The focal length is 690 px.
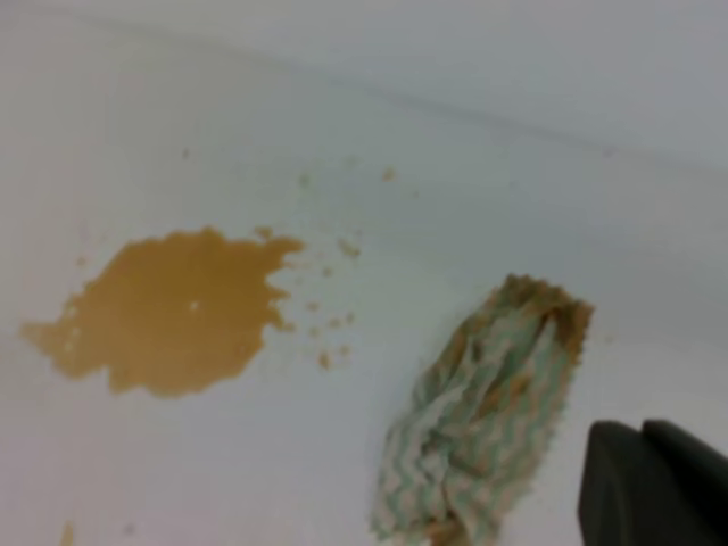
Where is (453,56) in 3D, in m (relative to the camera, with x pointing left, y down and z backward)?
(-0.082, -0.192, -0.563)

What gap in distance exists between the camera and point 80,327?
49.3 cm

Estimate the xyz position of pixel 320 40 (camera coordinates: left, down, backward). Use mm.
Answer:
(27, -220, -605)

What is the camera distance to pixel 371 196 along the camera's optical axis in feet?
1.808

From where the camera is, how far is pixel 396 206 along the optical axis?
1.787 ft

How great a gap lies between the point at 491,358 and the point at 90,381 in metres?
0.270

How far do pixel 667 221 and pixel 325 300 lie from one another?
10.36 inches

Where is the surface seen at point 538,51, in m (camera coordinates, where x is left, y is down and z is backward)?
(-0.142, -0.183, -0.528)

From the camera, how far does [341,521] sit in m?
0.419

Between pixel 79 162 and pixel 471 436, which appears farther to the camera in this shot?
pixel 79 162

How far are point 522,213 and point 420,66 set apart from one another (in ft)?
0.512

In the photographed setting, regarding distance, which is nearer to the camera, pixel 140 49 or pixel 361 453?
pixel 361 453

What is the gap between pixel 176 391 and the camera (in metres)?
0.465

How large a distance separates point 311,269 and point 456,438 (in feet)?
0.546

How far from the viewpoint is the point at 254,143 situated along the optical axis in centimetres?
57.9

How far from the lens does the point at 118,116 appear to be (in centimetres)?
59.6

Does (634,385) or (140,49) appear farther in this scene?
(140,49)

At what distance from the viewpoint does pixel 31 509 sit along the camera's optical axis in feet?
1.408

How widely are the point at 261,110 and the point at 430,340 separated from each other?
26.0 cm

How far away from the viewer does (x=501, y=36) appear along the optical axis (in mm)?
531

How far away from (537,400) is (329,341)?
14.4cm
